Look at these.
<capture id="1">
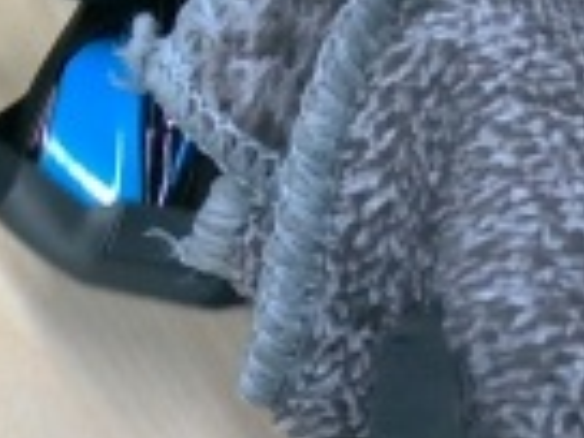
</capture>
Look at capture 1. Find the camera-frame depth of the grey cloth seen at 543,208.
Maybe 7.7 centimetres.
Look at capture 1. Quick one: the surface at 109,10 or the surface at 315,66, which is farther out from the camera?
It would be the surface at 109,10.
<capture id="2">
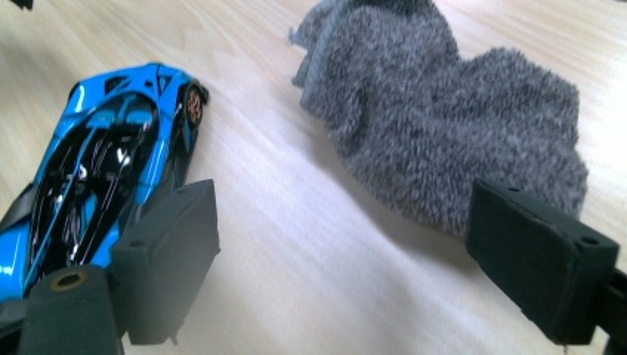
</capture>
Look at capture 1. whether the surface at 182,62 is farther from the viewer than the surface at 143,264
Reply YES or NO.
NO
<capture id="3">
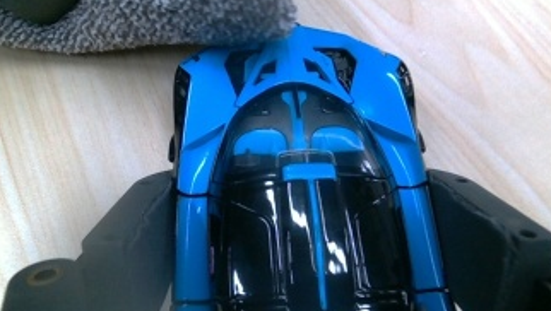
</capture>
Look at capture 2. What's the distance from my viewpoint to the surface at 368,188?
Somewhere near 15.2 centimetres.
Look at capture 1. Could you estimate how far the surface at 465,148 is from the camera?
Close to 8.2 centimetres.
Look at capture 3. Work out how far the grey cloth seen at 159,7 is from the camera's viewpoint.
About 10.7 centimetres from the camera.
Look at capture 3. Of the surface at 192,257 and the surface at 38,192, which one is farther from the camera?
The surface at 38,192, by depth.
